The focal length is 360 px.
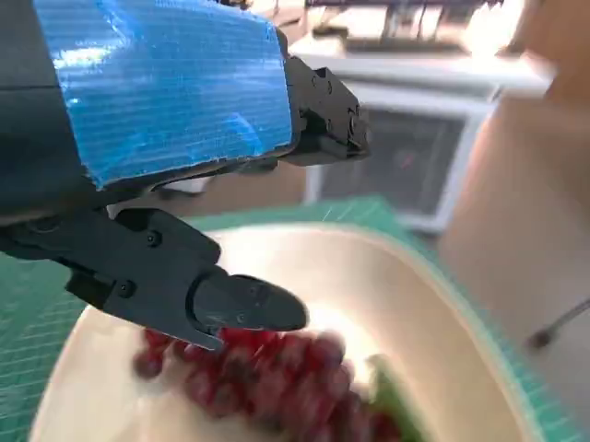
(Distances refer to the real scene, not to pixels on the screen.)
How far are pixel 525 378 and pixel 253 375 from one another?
19.3 cm

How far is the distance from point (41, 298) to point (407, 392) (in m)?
0.297

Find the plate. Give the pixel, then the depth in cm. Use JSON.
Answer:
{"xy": [415, 305], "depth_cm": 26.5}

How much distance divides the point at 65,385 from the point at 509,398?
9.00 inches

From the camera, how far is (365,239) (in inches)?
11.43

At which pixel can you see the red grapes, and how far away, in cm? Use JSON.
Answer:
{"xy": [277, 373], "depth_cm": 20.9}

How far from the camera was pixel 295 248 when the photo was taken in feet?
0.946

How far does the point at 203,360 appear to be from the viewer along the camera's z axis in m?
0.223

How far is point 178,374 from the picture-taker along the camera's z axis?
0.231 m

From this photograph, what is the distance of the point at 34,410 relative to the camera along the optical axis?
0.221m

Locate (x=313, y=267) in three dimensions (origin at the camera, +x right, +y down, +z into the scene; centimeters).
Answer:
(1.6, 3.6, 29.5)

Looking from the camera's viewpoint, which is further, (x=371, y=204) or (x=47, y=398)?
(x=371, y=204)

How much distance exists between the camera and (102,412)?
19.8cm

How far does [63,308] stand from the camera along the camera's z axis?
0.291m

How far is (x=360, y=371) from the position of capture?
0.247 meters

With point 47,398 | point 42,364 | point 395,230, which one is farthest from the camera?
point 395,230

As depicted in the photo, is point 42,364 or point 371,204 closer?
point 42,364

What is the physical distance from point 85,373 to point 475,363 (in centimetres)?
22.3

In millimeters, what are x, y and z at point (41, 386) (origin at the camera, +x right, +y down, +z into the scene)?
(-165, 107, 234)
